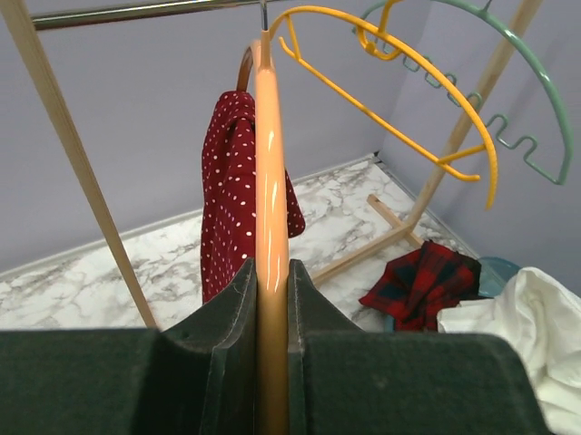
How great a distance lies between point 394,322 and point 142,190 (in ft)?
1.851

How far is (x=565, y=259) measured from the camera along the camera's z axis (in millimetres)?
722

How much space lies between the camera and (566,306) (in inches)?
19.60

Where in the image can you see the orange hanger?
(270, 227)

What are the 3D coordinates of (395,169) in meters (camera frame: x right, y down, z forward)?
(0.308, -0.159, 1.068)

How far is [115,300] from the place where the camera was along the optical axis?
26.96 inches

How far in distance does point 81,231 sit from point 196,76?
0.401 meters

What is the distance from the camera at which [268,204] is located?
130 millimetres

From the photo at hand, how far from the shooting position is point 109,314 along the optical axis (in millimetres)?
665

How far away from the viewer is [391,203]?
0.946m

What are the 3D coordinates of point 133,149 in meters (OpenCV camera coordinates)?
(-0.301, -0.138, 0.670)

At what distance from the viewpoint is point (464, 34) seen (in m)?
0.751

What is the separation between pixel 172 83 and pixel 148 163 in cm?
17.1

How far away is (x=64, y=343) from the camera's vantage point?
34 mm

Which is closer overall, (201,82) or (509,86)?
(201,82)

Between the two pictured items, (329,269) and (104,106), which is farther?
(329,269)

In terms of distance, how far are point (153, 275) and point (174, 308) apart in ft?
0.298
